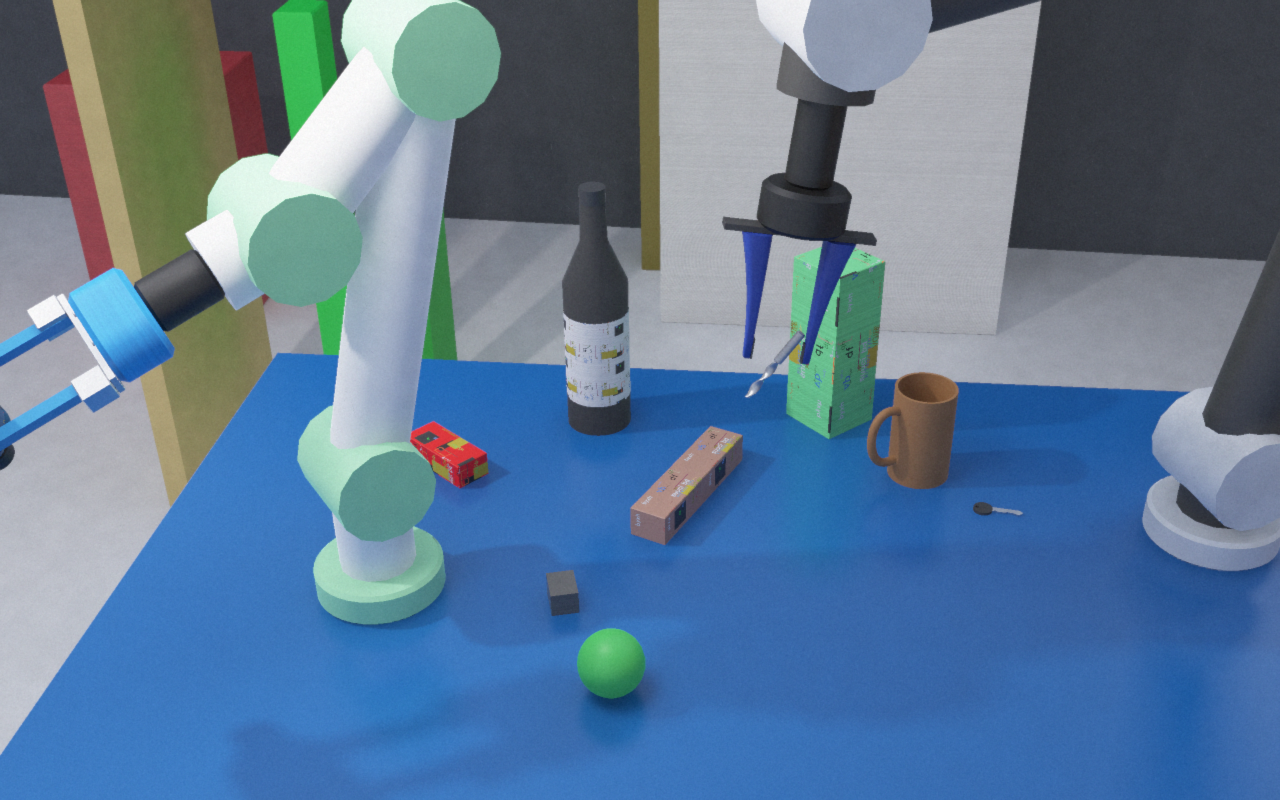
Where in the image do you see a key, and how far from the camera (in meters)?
[989,509], 1.489 meters

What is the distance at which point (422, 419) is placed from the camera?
167.0cm

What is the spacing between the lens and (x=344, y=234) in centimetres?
113.5

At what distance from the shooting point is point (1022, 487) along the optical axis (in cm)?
153.0

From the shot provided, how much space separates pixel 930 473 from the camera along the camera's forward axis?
152.0cm

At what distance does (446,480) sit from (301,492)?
0.162 meters

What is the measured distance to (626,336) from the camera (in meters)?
1.590

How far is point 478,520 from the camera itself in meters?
1.490

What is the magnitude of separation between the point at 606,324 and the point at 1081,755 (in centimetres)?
68.6

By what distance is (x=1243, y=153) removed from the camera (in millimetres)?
3718

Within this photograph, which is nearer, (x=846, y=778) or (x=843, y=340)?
(x=846, y=778)

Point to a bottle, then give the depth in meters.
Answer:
(596, 325), 1.557 meters

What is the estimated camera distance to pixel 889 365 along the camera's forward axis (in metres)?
3.382

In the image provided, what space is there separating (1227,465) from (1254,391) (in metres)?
0.076

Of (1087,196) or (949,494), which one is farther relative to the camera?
(1087,196)

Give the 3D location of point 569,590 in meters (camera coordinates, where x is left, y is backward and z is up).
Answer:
(0.069, -1.345, -0.187)

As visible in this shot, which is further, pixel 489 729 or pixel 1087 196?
pixel 1087 196

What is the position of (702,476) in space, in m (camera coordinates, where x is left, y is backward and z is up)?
(-0.068, -1.494, -0.083)

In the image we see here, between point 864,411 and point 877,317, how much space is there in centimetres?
12.4
